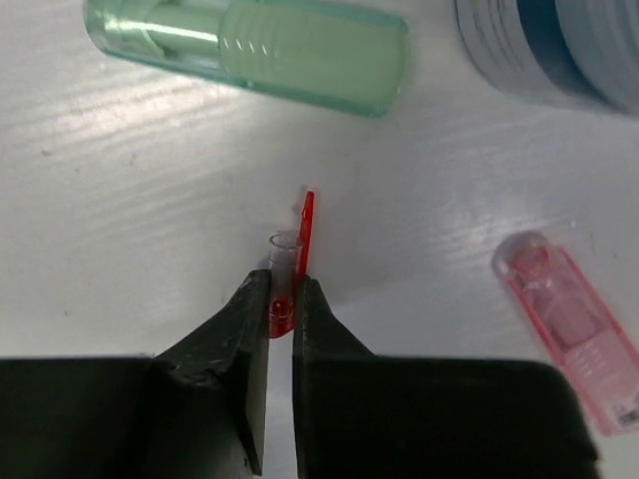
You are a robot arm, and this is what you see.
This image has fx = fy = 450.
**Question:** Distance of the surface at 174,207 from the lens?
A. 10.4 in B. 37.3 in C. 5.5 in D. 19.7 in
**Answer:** C. 5.5 in

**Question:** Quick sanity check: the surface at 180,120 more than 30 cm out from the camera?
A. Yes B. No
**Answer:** B. No

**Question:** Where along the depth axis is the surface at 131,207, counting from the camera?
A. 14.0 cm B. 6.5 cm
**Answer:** A. 14.0 cm

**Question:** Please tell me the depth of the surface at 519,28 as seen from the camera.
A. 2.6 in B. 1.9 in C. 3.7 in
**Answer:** C. 3.7 in

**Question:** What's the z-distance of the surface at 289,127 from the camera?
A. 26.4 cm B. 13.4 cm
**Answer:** B. 13.4 cm

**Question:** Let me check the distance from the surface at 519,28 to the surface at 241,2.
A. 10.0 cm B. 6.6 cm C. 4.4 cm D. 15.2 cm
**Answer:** B. 6.6 cm

